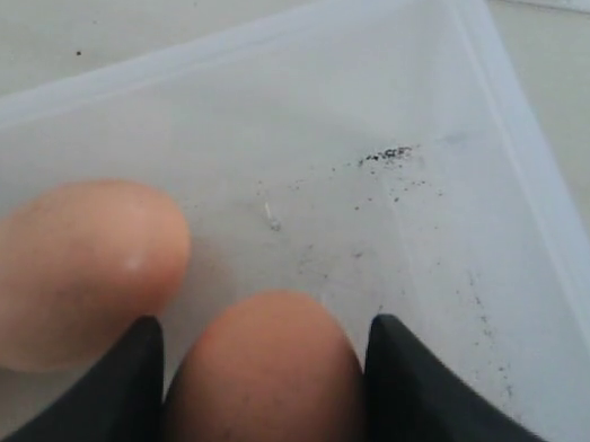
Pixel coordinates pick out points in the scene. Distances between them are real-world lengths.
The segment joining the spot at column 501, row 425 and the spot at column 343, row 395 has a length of 2.6 centimetres.
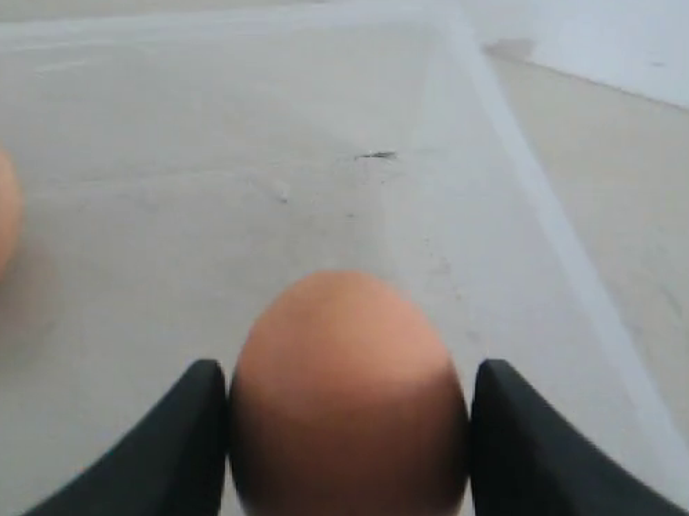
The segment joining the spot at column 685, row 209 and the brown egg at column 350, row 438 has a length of 19.8 centimetres.
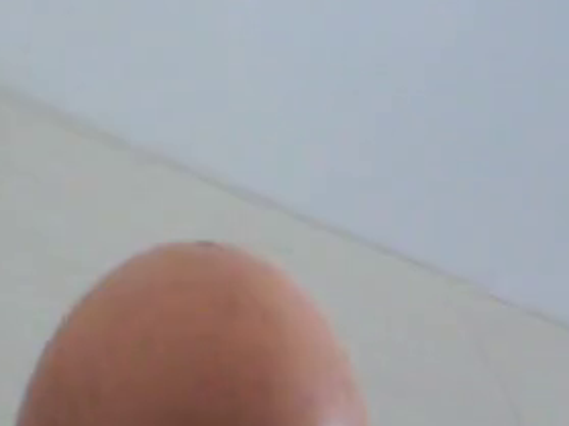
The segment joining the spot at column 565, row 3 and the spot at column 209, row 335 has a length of 45.9 centimetres.
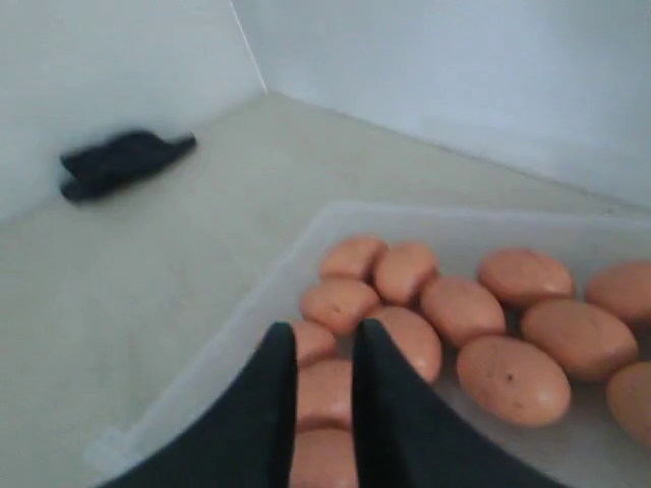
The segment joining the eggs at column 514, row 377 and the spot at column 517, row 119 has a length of 26.3 centimetres.
